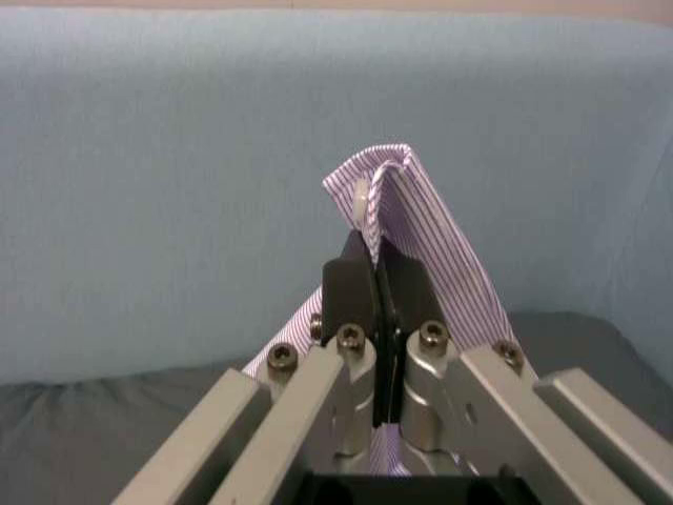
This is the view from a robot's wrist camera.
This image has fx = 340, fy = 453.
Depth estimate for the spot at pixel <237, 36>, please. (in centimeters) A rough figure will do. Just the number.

41

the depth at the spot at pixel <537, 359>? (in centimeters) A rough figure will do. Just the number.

56

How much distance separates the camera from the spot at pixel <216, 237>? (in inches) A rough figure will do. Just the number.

19

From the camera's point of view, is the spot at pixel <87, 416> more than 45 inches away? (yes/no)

No.

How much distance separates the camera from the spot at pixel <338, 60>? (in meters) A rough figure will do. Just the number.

0.42

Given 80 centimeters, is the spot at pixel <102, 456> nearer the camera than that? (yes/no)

Yes.

